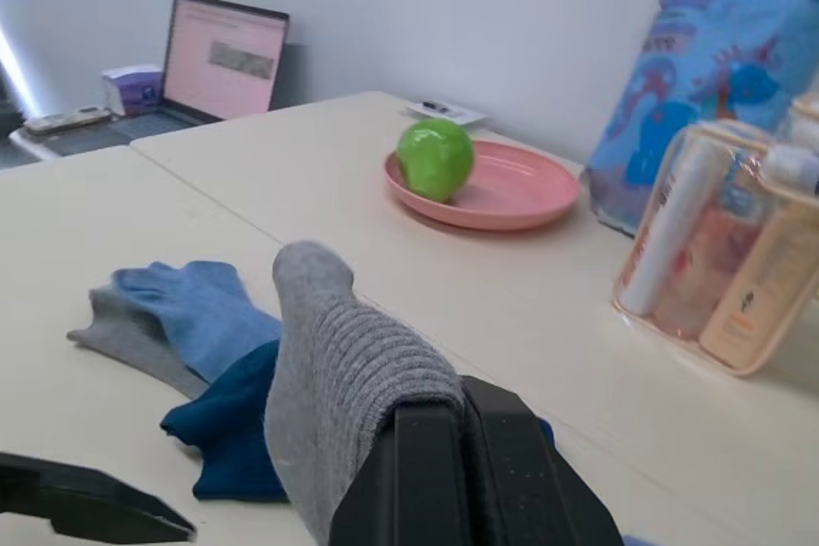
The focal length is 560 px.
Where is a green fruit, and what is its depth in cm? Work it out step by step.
Location: (436, 153)
Endpoints: (416, 194), (452, 121)
Apparent size = √((452 - 416)² + (194 - 121)²) = 81 px
Physical size ≈ 7.5 cm
Depth = focal length · physical size / apparent size = 560 · 7.5 / 81 = 51.9 cm
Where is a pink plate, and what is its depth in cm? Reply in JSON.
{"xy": [496, 192], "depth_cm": 57.2}
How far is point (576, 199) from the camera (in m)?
0.542
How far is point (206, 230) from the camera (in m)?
0.466
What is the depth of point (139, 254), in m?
0.426
